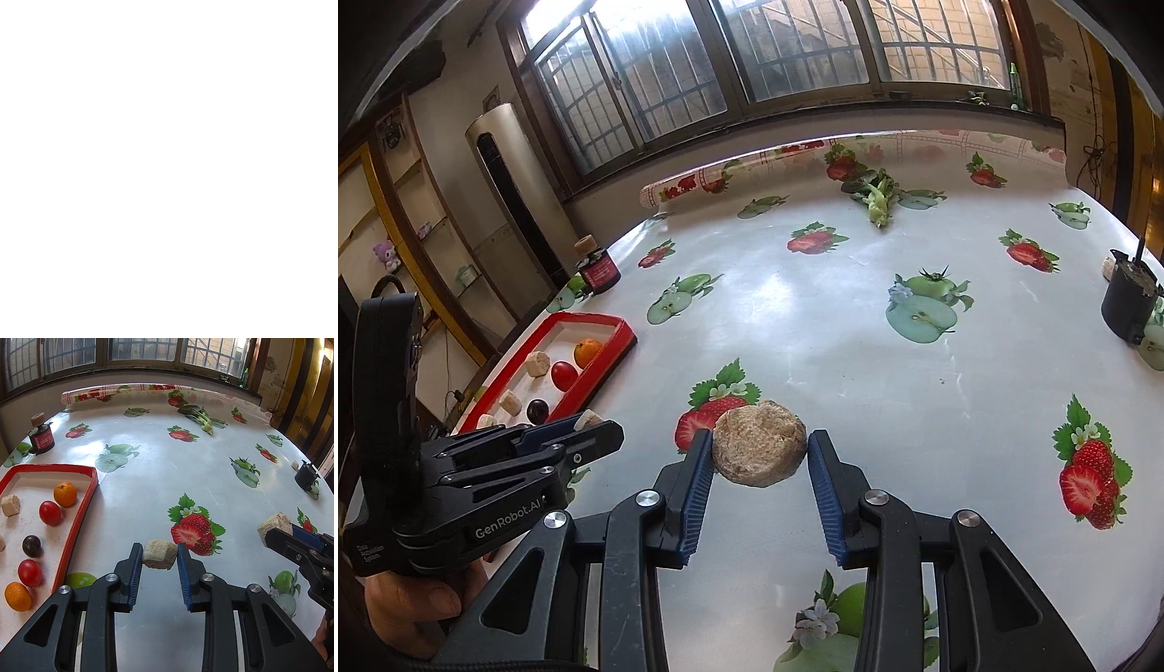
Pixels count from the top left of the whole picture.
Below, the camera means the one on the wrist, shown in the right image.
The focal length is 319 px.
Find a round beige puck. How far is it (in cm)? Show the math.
Position in the image: (759, 449)
Edges: (712, 444), (806, 444)
Size in pixels = 806 - 712 = 94 px
Actual size: about 3.5 cm
Depth = focal length * actual size / size in pixels = 319 * 3.5 / 94 = 11.9 cm
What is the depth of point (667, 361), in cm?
28.5
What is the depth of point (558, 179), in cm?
159.6
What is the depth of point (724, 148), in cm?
122.2
